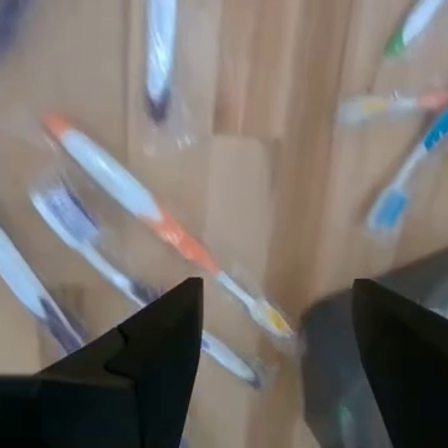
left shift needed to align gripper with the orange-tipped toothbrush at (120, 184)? Yes
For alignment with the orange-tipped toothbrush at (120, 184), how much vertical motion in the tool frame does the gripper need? 6 millimetres up
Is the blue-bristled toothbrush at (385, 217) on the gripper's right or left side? Right
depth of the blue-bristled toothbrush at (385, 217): 272 millimetres
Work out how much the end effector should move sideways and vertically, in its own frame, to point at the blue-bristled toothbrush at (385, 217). 87 millimetres right / 34 millimetres down
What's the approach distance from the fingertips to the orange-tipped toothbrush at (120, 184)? 93 millimetres
